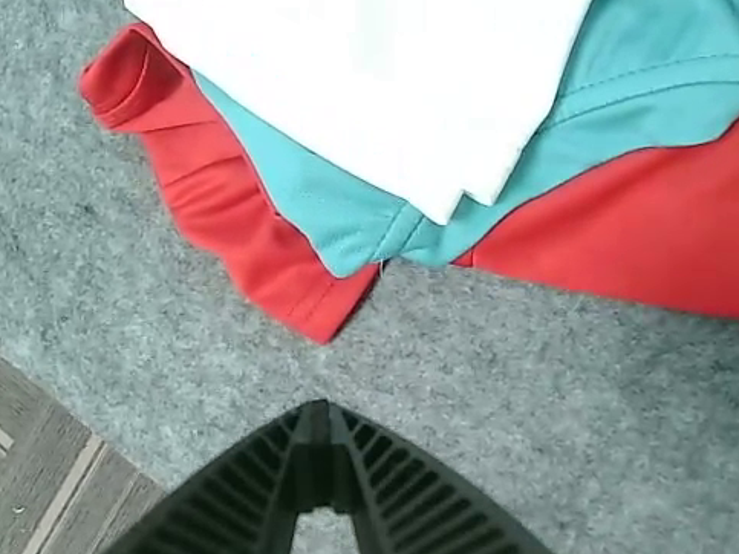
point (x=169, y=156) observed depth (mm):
271
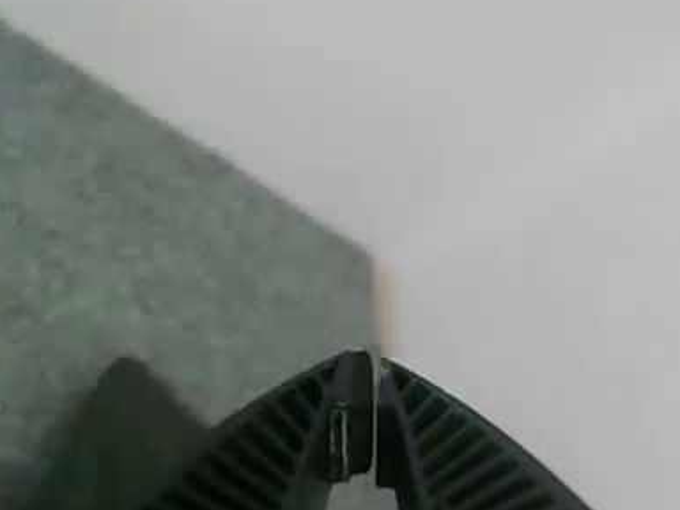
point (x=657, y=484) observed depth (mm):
505
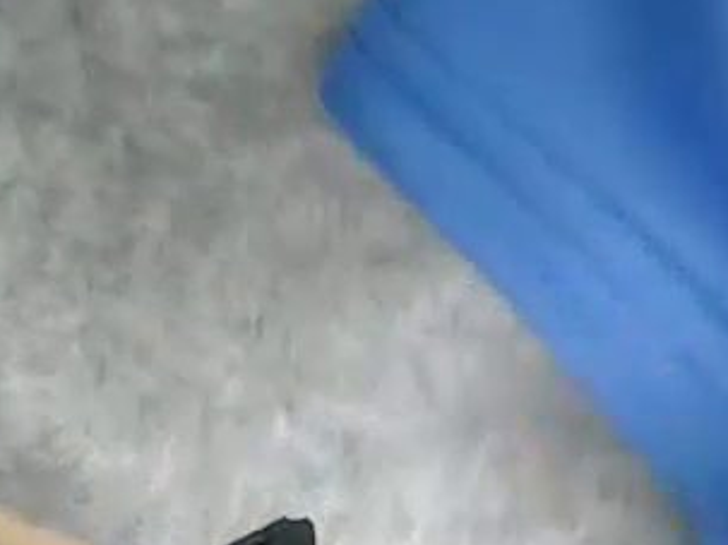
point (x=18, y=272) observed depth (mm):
170
